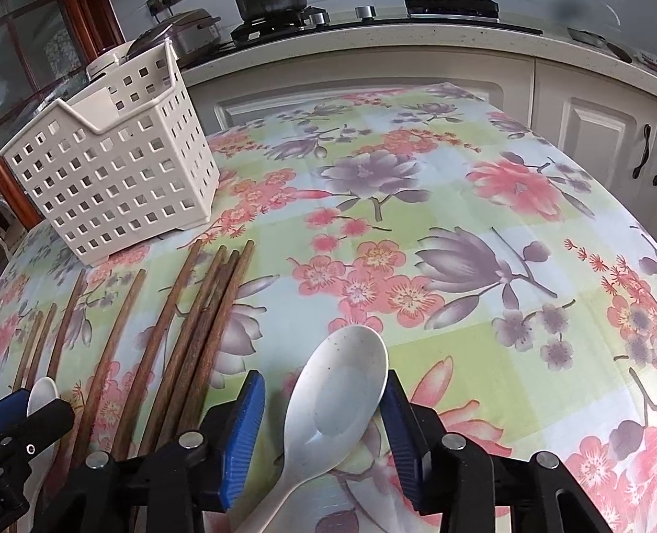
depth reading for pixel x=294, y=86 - 0.59 m
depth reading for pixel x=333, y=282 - 0.17 m
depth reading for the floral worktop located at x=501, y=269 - 0.16 m
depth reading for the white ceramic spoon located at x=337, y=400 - 0.12 m
